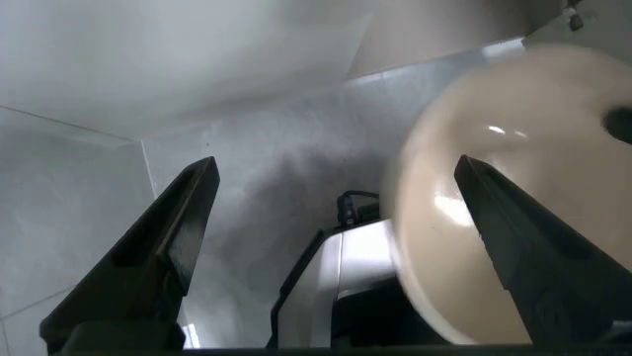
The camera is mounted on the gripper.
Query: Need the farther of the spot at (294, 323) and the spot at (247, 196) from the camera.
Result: The spot at (247, 196).
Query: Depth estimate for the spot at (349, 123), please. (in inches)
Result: About 28.4 inches.
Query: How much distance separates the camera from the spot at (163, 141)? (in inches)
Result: About 27.2 inches.
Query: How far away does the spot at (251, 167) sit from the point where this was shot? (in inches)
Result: About 27.7 inches.
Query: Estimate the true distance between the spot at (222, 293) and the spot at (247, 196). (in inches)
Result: About 8.5 inches.
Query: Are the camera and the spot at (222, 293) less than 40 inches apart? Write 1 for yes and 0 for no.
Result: 1
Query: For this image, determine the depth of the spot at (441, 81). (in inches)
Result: About 29.2 inches.
